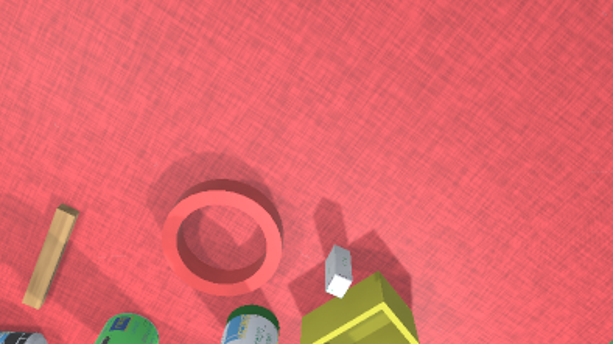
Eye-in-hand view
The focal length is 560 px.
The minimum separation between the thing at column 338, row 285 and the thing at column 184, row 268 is 4.1 centimeters.
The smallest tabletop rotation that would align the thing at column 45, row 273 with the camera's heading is 24 degrees.
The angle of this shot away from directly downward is 21 degrees.
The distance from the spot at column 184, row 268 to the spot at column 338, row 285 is 13.4 centimeters.
